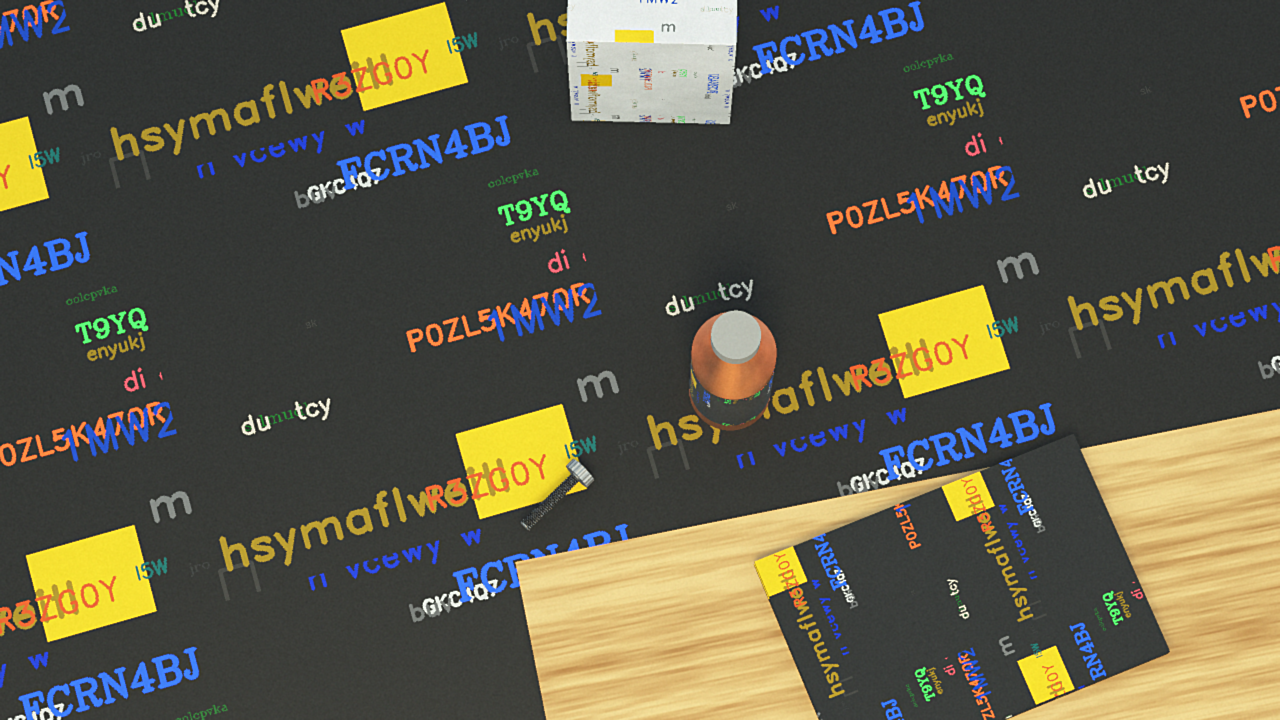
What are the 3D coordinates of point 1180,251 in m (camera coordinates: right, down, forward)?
(0.350, -0.070, 2.247)

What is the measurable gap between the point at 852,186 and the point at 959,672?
12.84 inches

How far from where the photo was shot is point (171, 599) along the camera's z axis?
2.194m

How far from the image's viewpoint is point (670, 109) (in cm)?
223.9

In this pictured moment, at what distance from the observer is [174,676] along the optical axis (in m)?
2.182

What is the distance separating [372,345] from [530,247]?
12.0 centimetres

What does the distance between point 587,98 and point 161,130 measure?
11.15 inches

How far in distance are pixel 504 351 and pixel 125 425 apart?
0.247 metres

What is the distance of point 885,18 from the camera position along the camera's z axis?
2284 millimetres

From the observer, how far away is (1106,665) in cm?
217.2

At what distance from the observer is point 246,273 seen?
224.4 centimetres

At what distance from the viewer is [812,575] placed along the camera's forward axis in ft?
7.171

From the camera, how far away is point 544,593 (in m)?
2.194

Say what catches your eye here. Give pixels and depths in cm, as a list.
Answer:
- bottle [732,370]: 209.9 cm
- box [651,60]: 214.3 cm

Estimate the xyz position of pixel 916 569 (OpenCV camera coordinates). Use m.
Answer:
(0.174, 0.132, 2.187)
